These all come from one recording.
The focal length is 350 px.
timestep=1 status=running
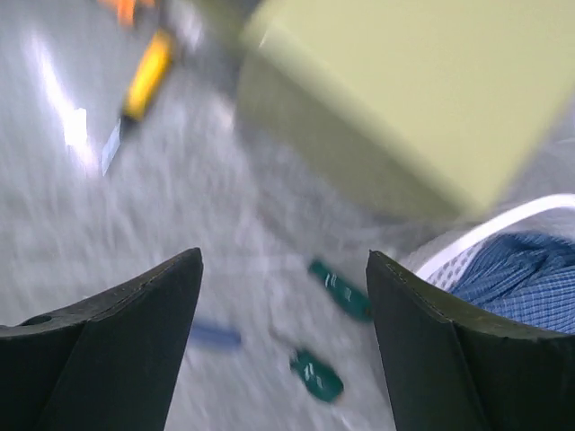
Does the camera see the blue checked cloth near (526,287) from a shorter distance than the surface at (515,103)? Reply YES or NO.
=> NO
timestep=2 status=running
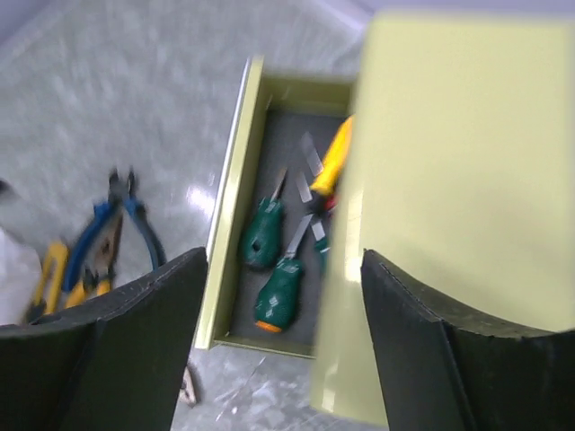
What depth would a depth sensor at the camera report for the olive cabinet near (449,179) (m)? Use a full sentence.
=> Relative to the camera, the olive cabinet near (449,179) sits at a depth of 0.222 m.
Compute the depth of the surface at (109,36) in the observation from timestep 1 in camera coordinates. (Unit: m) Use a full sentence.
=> The surface at (109,36) in the observation from timestep 1 has a depth from the camera of 0.311 m.
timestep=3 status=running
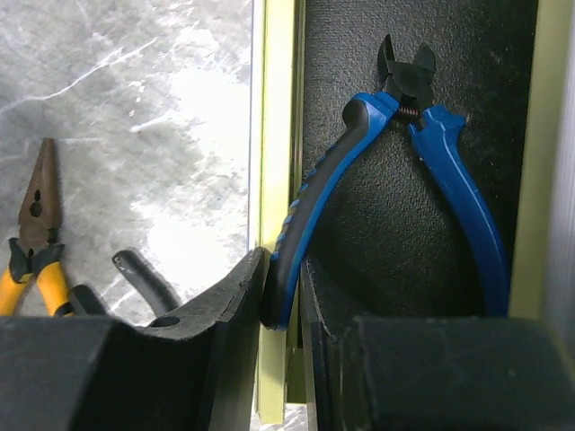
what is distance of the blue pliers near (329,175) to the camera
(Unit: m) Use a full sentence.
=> The distance from the camera to the blue pliers near (329,175) is 0.135 m.
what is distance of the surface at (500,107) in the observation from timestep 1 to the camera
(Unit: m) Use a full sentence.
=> The surface at (500,107) in the observation from timestep 1 has a depth from the camera of 0.167 m.
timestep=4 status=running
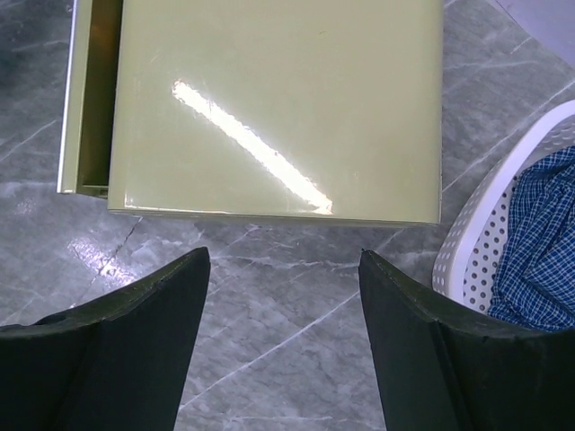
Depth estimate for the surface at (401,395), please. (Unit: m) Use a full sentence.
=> The distance between the lens and the surface at (401,395) is 0.089 m.
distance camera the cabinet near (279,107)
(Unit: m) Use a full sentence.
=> The distance from the camera to the cabinet near (279,107) is 0.150 m.
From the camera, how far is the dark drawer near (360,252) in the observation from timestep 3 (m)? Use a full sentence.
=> The distance between the camera and the dark drawer near (360,252) in the observation from timestep 3 comes out to 0.199 m.
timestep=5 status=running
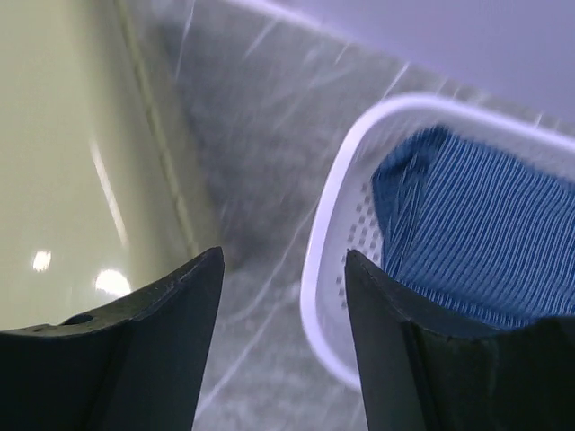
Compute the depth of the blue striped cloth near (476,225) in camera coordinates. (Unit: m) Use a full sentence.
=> In this image, the depth of the blue striped cloth near (476,225) is roughly 0.309 m.
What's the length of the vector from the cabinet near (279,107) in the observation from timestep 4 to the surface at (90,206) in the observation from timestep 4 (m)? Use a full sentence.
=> In the real scene, the cabinet near (279,107) in the observation from timestep 4 and the surface at (90,206) in the observation from timestep 4 are separated by 0.258 m, point to point.
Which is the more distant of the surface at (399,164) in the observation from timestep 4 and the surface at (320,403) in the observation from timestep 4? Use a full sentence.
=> Comparing the surface at (320,403) in the observation from timestep 4 and the surface at (399,164) in the observation from timestep 4, the more distant object is the surface at (320,403) in the observation from timestep 4.
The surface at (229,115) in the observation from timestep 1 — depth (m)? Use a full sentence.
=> The range from the camera to the surface at (229,115) in the observation from timestep 1 is 0.336 m.
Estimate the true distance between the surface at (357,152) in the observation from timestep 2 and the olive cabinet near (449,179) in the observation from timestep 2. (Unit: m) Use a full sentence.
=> Between the surface at (357,152) in the observation from timestep 2 and the olive cabinet near (449,179) in the observation from timestep 2, the distance is 0.061 m.
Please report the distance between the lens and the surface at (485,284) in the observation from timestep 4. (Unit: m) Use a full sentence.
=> The surface at (485,284) in the observation from timestep 4 is at a depth of 0.346 m.
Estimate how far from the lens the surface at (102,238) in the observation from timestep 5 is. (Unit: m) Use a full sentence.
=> The distance from the camera to the surface at (102,238) in the observation from timestep 5 is 0.151 m.
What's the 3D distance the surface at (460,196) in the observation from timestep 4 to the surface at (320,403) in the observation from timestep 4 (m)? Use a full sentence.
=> The surface at (320,403) in the observation from timestep 4 lies at a distance from the surface at (460,196) in the observation from timestep 4 of about 0.244 m.
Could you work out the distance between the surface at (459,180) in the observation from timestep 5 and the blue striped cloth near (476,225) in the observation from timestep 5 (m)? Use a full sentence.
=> The surface at (459,180) in the observation from timestep 5 and the blue striped cloth near (476,225) in the observation from timestep 5 sit about 0.044 m from each other.
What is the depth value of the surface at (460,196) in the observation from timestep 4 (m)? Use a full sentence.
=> The surface at (460,196) in the observation from timestep 4 sits 0.354 m from the camera.
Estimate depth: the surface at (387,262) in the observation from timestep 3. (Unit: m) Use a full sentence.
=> The distance between the lens and the surface at (387,262) in the observation from timestep 3 is 0.198 m.
